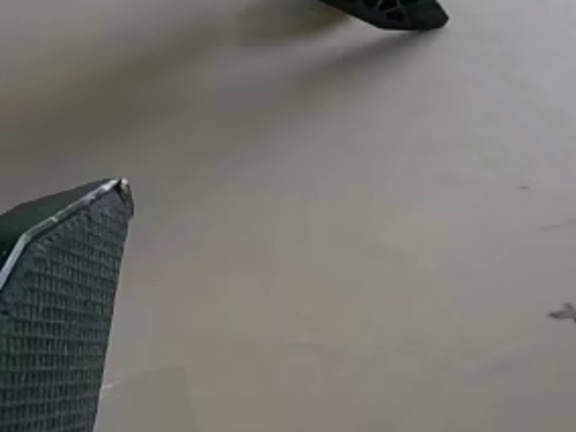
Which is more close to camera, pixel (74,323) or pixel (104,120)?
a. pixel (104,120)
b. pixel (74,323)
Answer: b.
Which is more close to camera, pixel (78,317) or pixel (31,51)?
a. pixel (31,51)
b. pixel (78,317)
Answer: b.
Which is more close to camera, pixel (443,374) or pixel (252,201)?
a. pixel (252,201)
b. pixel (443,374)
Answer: b.
